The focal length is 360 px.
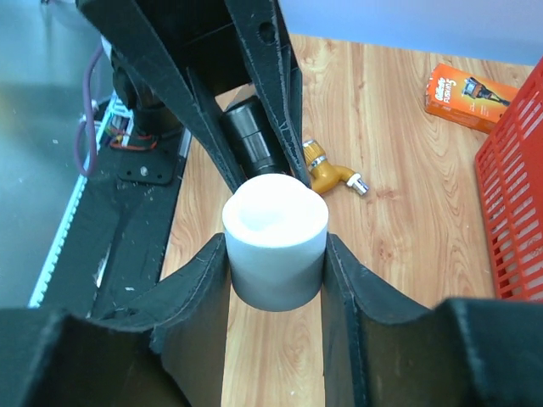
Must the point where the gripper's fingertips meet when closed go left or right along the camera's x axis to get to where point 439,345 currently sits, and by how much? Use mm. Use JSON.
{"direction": "right", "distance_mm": 24}

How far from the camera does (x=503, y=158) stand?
46.3 centimetres

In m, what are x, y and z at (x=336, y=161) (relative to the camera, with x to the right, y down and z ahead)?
(0.094, -0.061, 0.529)

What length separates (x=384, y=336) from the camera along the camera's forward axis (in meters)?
0.052

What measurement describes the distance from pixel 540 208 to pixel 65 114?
608mm

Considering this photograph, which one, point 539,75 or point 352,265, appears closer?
point 352,265

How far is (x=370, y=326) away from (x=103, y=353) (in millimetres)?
40

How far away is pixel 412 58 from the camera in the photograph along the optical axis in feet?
2.154

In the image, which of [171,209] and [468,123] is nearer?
[171,209]

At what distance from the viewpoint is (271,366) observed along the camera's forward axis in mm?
391

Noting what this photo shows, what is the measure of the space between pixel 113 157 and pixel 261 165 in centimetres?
36.9

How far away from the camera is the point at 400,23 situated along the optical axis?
66.8 centimetres

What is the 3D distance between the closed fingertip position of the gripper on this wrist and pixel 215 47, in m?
0.107

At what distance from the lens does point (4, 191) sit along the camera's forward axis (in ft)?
1.488

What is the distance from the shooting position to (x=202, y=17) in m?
0.169

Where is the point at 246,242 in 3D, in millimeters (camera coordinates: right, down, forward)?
(-7, 11, 108)

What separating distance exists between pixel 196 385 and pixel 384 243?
0.426m

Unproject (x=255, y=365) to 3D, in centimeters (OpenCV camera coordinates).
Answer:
(-1.7, 17.3, 39.0)

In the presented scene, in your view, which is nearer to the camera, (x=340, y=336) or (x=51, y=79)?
(x=340, y=336)

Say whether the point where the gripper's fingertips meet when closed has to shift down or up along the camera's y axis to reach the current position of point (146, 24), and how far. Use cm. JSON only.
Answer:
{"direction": "up", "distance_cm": 9.0}

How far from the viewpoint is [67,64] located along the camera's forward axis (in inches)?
22.26

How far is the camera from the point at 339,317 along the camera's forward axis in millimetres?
86

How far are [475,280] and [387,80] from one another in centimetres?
35.4

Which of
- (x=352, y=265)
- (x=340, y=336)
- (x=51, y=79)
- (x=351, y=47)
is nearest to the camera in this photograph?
(x=340, y=336)

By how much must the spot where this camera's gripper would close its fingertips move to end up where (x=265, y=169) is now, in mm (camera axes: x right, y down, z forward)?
(2, -35, 37)

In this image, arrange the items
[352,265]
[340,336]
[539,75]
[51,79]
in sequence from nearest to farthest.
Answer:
[340,336]
[352,265]
[539,75]
[51,79]

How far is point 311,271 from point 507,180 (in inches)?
17.22
